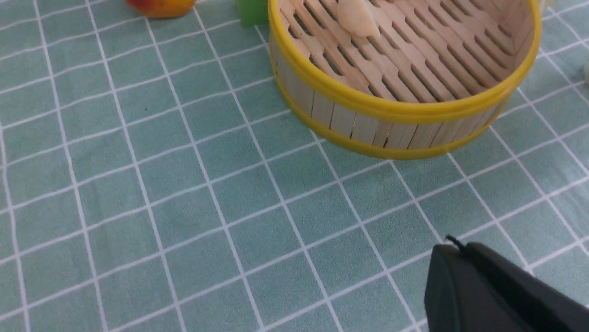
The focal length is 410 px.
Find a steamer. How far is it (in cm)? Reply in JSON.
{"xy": [405, 108], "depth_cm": 29.1}
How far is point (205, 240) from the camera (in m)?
0.31
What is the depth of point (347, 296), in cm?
29.3
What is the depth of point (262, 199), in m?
0.33
